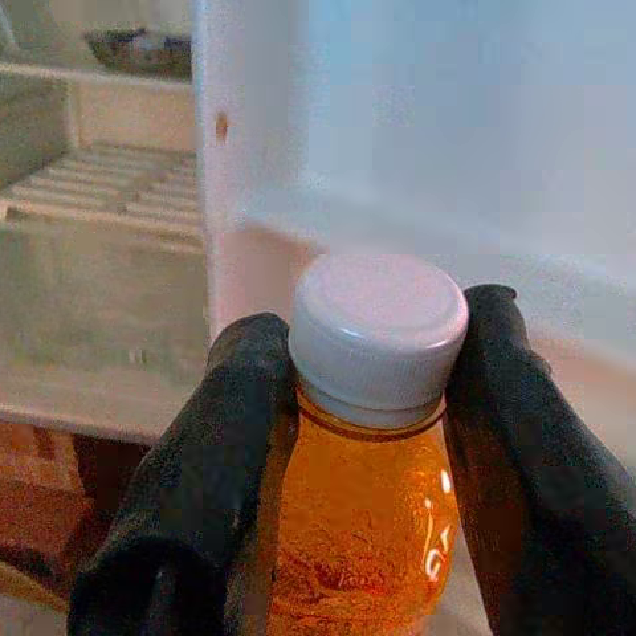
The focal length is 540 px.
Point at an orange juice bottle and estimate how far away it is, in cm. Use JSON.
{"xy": [370, 522], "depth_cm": 10.0}
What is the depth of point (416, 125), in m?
0.283
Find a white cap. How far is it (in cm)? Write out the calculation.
Position in the image: (380, 318)
Opposite edges: (291, 327), (458, 351)
Size in pixels = sqrt((458 - 291)**2 + (351 - 327)**2) = 169 px
Physical size ~ 2.6 cm
Distance from the camera = focal length * physical size / size in pixels = 540 * 2.6 / 169 = 8.3 cm
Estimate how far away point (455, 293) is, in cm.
8.7
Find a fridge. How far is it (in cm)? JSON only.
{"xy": [549, 149], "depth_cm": 24.8}
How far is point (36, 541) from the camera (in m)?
0.735
